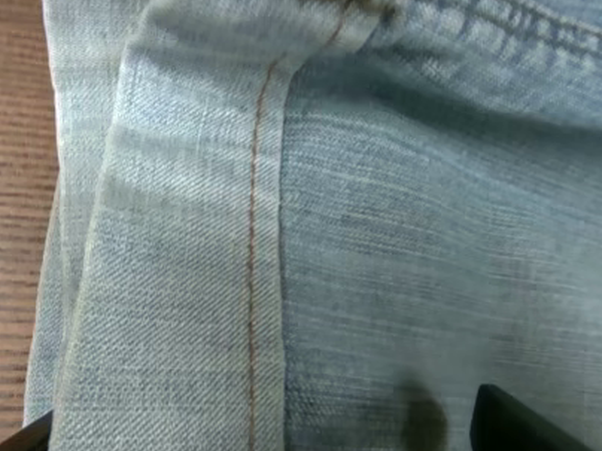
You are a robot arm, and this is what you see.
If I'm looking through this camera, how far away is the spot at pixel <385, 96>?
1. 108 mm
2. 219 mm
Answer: 1
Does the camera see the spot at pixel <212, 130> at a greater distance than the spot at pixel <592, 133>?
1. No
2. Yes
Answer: 1
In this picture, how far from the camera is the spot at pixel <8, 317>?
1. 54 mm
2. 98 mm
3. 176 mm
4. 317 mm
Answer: 2
